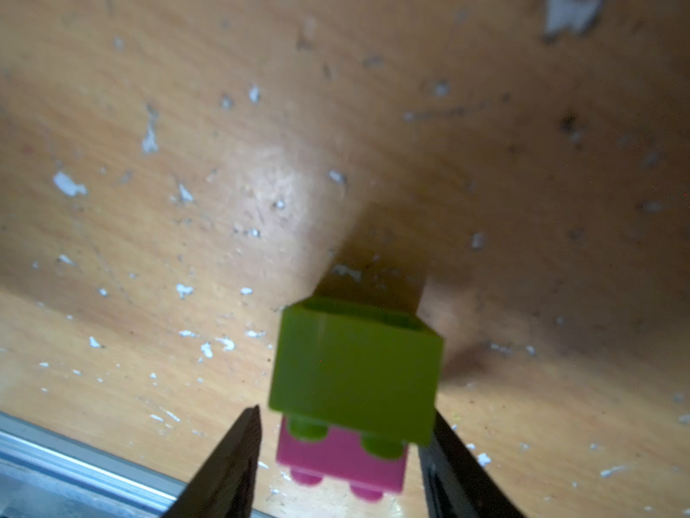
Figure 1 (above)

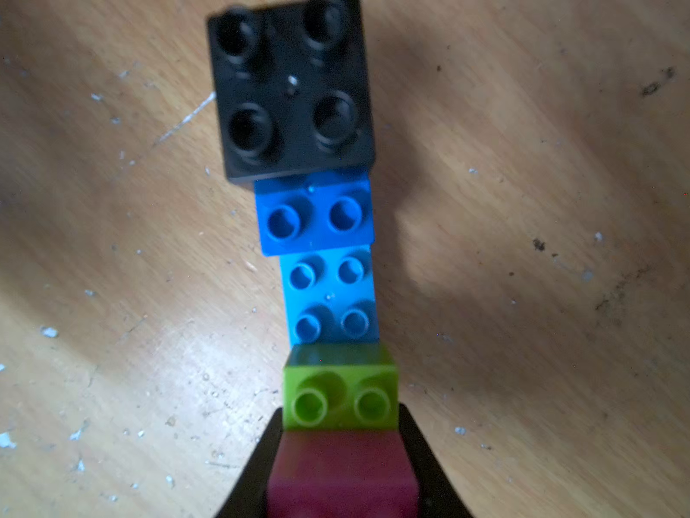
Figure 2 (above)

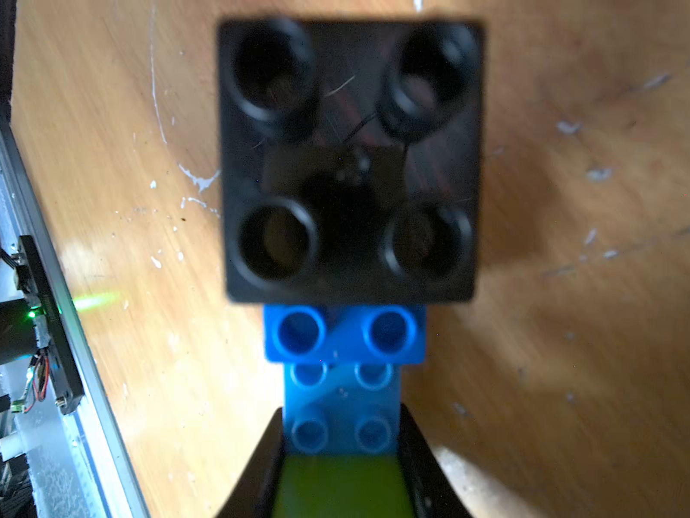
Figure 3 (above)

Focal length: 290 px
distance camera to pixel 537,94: 7.1 centimeters
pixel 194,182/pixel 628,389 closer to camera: pixel 628,389
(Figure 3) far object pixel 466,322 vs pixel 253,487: pixel 466,322
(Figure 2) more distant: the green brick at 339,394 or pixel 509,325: pixel 509,325
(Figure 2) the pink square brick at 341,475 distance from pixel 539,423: 10.4 centimeters
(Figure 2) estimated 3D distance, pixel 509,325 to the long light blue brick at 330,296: 7.8 centimeters
